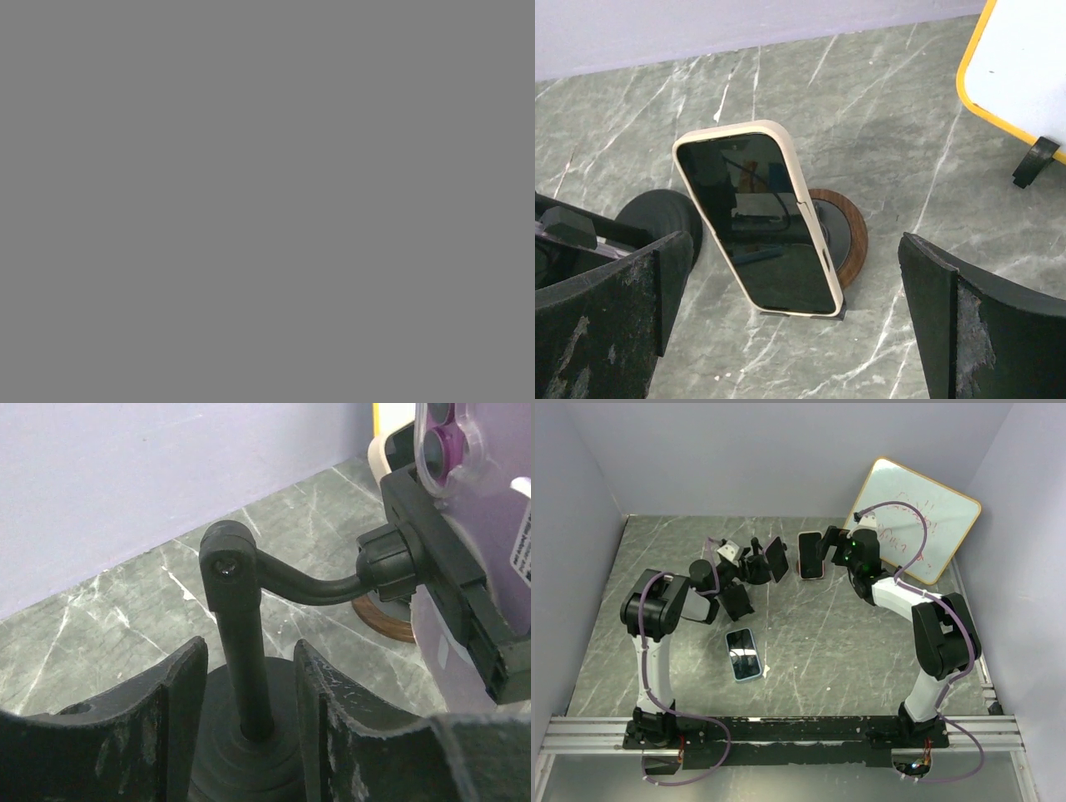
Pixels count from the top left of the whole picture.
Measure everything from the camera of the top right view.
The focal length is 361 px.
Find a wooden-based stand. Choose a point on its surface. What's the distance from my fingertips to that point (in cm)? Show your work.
Where the fingertips would meet: at (794, 243), depth ≈ 14.9 cm
Wooden-based stand: at (849, 237), depth ≈ 28.4 cm
Forward = object depth − fingertip depth = 28.4 − 14.9 = 13.5 cm
Right of the fingertips ≈ 3.8 cm
Down from the fingertips ≈ 1.2 cm
Total distance = √(forward² + right² + down²) = √(13.5² + 3.8² + 1.2²) = 14.1 cm
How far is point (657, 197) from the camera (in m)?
0.366
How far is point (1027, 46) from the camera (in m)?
0.228
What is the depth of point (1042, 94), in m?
0.231
